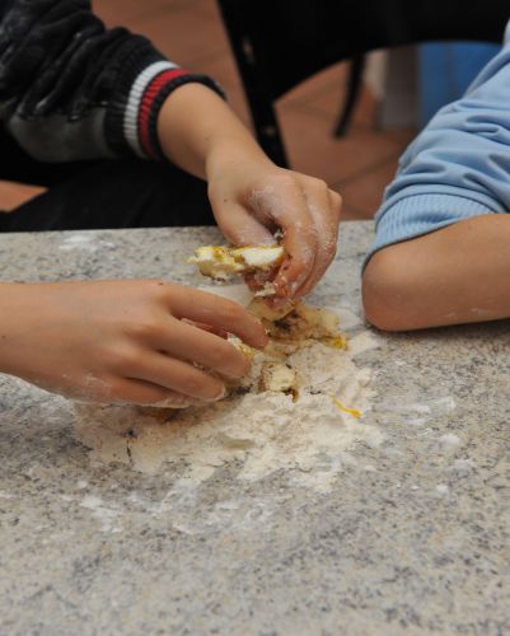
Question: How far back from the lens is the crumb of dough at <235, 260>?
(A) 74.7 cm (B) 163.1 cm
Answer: (A) 74.7 cm

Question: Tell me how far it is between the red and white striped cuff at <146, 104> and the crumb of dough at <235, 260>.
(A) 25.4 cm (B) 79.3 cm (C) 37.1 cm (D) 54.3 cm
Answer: (A) 25.4 cm

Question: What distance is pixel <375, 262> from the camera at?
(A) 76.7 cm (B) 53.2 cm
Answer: (A) 76.7 cm

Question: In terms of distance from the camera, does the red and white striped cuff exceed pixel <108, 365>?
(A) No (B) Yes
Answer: (B) Yes

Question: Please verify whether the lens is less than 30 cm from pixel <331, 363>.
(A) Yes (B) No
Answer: (B) No

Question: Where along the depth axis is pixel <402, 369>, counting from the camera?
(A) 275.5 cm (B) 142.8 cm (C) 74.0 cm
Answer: (C) 74.0 cm

